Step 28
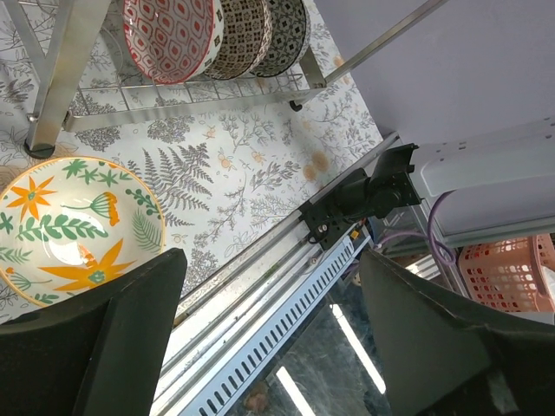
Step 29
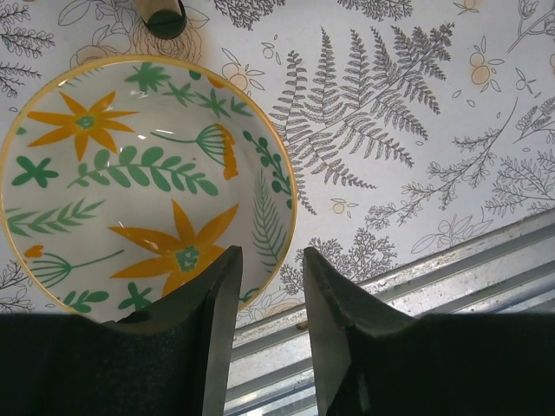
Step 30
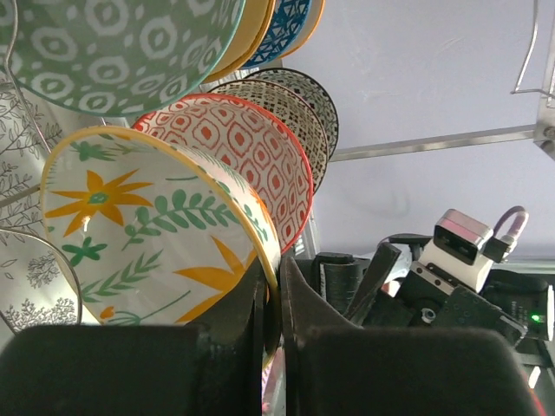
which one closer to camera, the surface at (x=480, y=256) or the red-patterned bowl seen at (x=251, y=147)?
the red-patterned bowl seen at (x=251, y=147)
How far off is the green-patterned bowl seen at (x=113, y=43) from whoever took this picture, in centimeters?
18.5 cm
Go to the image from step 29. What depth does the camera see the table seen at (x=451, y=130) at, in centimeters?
22.0 cm
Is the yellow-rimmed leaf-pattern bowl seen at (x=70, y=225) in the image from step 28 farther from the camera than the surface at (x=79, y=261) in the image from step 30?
yep
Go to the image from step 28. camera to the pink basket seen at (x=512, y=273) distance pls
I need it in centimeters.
73.7 cm
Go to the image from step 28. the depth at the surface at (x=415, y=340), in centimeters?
9.1 cm
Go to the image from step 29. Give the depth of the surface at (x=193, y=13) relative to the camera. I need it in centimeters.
18.7 cm
